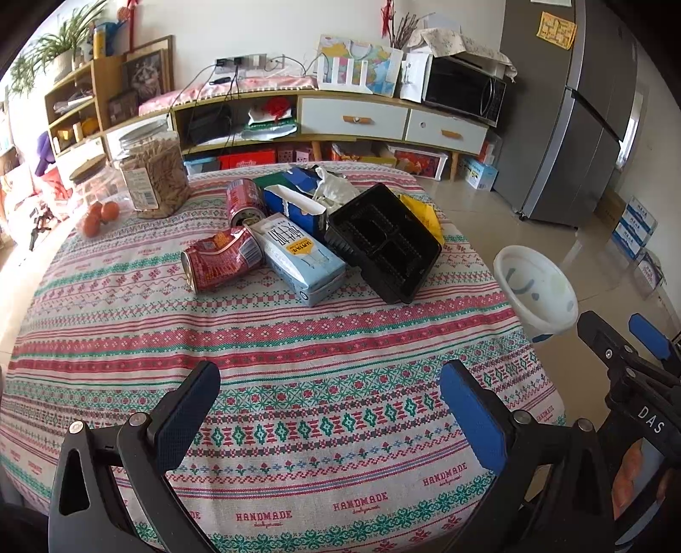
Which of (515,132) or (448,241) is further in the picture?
(515,132)

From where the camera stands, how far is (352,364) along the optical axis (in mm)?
213

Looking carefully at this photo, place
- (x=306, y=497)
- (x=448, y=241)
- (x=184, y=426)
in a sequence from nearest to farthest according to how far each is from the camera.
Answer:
(x=184, y=426), (x=306, y=497), (x=448, y=241)

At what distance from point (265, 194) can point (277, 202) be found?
0.083 feet

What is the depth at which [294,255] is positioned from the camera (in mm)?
244

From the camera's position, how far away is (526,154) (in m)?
0.940

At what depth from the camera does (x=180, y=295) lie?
0.241m

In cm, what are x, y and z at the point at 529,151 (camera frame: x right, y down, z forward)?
(100.2, -69.4, 91.0)

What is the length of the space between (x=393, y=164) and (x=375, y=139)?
143mm

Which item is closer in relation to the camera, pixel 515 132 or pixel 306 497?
pixel 306 497

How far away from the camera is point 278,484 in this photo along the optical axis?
14.4cm

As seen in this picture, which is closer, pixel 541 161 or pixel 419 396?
pixel 419 396

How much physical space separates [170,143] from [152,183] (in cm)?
7.0

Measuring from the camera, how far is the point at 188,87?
0.729 m

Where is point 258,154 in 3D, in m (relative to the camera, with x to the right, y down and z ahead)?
(-0.331, -0.594, 1.025)

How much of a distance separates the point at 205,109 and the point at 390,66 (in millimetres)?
872

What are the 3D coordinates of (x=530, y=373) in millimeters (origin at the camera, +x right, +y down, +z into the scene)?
(215, 93, 213)

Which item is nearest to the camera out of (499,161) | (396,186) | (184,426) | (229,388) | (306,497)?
(184,426)

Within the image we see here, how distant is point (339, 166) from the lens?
1.560 feet

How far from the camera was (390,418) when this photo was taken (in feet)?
0.599

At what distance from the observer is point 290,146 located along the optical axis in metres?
1.085

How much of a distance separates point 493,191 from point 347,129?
0.970m

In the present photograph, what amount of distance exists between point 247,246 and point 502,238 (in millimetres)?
1091
